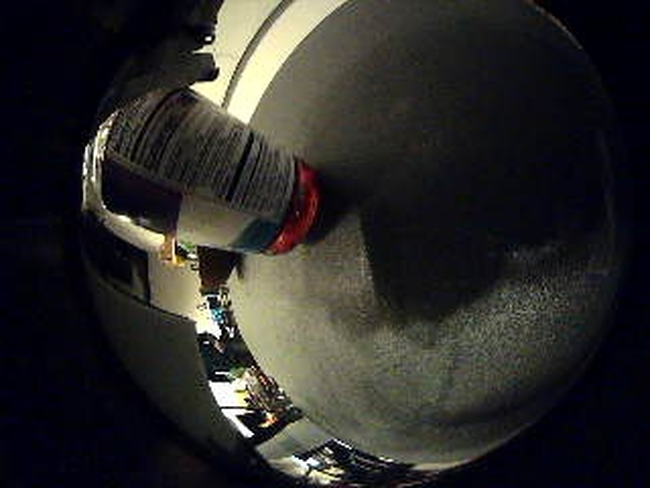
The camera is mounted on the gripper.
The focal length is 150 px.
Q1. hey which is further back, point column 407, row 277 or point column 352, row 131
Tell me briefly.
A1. It would be point column 352, row 131.

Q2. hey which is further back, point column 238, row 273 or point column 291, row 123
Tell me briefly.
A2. It would be point column 238, row 273.

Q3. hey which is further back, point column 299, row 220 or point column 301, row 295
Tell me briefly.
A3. It would be point column 301, row 295.

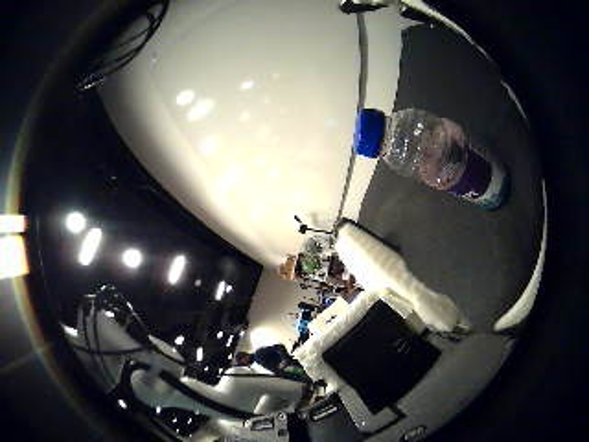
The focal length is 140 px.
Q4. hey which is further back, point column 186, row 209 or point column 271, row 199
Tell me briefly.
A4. It would be point column 186, row 209.

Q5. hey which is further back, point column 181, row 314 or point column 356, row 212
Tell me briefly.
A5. It would be point column 181, row 314.

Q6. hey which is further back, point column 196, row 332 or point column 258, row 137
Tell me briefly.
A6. It would be point column 196, row 332.

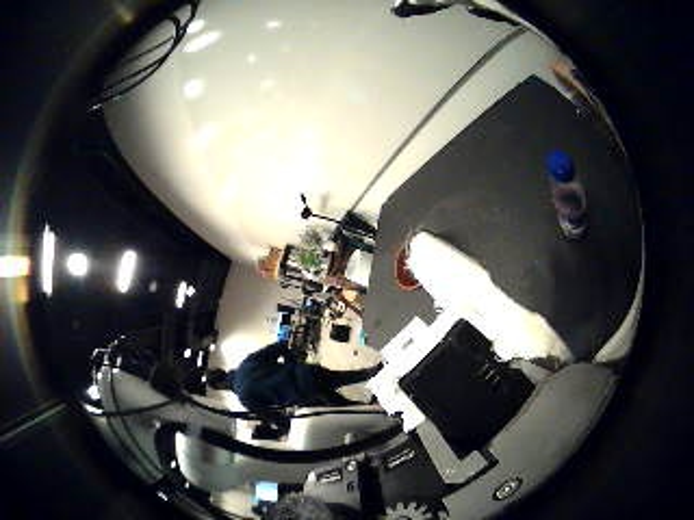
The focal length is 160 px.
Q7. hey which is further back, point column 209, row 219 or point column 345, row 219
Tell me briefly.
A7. It would be point column 209, row 219.

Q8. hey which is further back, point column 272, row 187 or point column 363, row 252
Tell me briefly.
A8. It would be point column 363, row 252.

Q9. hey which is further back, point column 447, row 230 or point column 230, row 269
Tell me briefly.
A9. It would be point column 230, row 269.

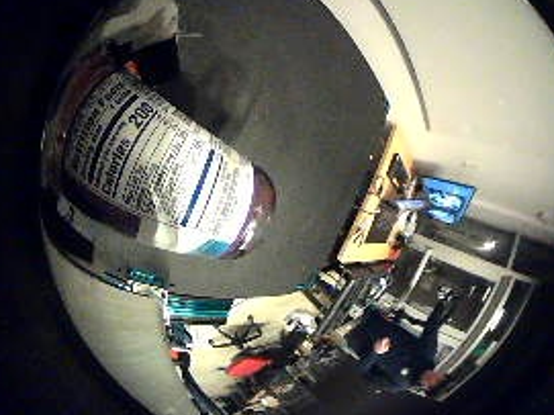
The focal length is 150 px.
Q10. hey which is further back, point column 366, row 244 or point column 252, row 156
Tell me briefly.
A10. It would be point column 366, row 244.

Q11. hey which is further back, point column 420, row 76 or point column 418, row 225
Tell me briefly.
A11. It would be point column 418, row 225.

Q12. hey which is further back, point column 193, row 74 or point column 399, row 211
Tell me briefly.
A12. It would be point column 399, row 211.

